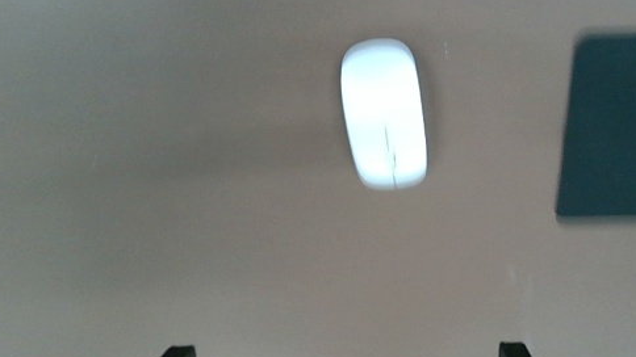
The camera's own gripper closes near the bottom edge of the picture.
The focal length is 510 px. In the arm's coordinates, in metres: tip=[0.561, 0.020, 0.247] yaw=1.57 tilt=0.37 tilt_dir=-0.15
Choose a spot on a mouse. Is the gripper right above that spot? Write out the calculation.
Mouse: pixel (384, 130)
Spot straight below the gripper: (386, 97)
Error right in the image ≈ -0.001 m
Error up in the image ≈ -0.027 m
Image right, in the arm's axes = (cos(yaw), sin(yaw)) = (cos(1.57), sin(1.57)) = (0.001, 1.000)
Image up, in the arm's axes = (-sin(yaw), cos(yaw)) = (-1.000, 0.001)
Move = error right × image right + error up × image up = -0.001 × (0.001, 1.000) + (-0.027) × (-1.000, 0.001) = (0.027, -0.001) m
Target = tip + move = (0.561, 0.020) + (0.027, -0.001) = (0.588, 0.019) m
Distance to move = √(0.027² + (-0.001)²) = 0.027 m
Lined up (within 0.02 m)? 0.027 ≥ 0.02, so no
